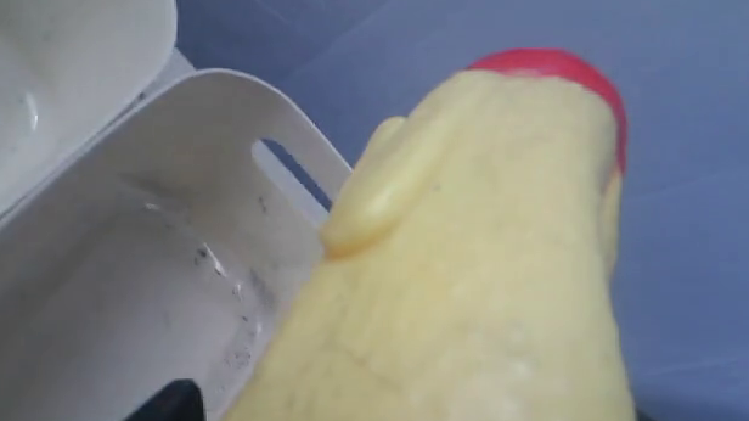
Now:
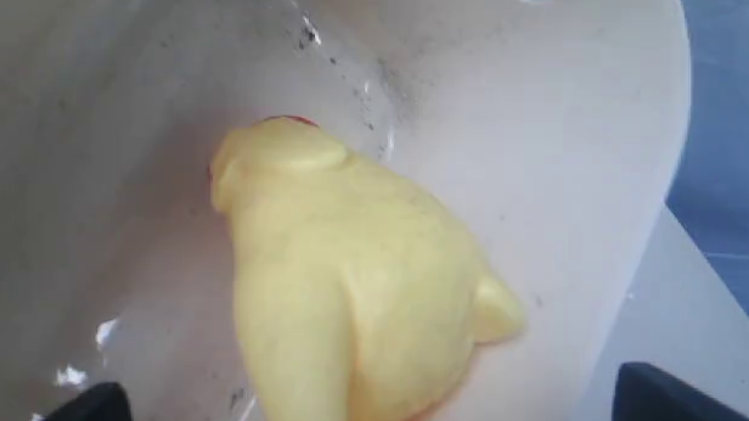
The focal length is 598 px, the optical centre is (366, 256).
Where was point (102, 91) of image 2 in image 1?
[51, 295]
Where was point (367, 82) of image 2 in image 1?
[241, 283]
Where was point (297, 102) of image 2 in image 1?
[191, 300]
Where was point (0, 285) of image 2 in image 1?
out of view
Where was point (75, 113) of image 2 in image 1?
[31, 310]
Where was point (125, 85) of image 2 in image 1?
[68, 291]
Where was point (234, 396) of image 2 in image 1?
out of view
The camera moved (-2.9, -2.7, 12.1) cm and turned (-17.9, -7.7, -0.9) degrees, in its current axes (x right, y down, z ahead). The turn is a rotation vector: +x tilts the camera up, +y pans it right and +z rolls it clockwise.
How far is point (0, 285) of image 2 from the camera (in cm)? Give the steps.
In image 1: out of view, so can't triangulate
Estimated depth: about 21.7 cm
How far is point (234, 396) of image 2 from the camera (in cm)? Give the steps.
In image 1: out of view, so can't triangulate
Estimated depth: about 27.1 cm
